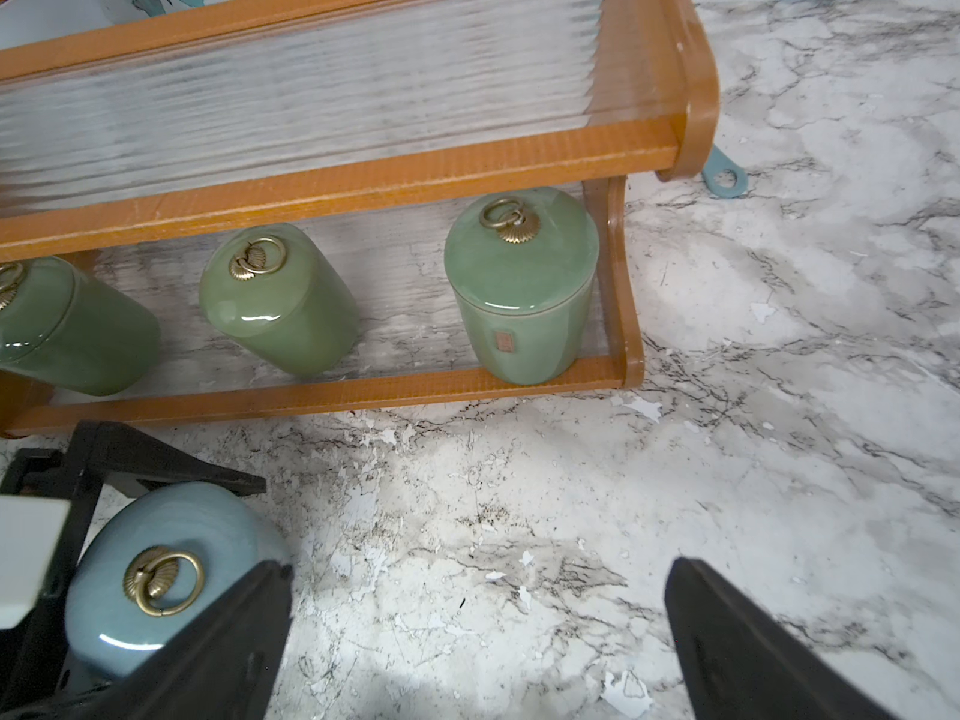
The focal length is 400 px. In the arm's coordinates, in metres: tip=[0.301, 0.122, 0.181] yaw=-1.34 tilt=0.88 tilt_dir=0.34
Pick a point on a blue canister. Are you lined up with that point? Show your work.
Blue canister: at (175, 548)
Spot straight below the gripper: (505, 561)
Offset right in the image ≈ -0.153 m
Offset up in the image ≈ 0.006 m
Image right, in the arm's axes = (cos(yaw), sin(yaw)) = (cos(-1.34), sin(-1.34)) = (0.229, -0.973)
Image up, in the arm's axes = (-sin(yaw), cos(yaw)) = (0.973, 0.229)
Move = offset right * image right + offset up * image up = -0.153 * (0.229, -0.973) + 0.006 * (0.973, 0.229) = (-0.029, 0.150) m
Target = tip + move = (0.301, 0.122) + (-0.029, 0.150) = (0.272, 0.272) m
Length of the move = sqrt((-0.029)^2 + 0.150^2) = 0.153 m
Lined up (within 0.02 m)? 0.153 >= 0.02, so no
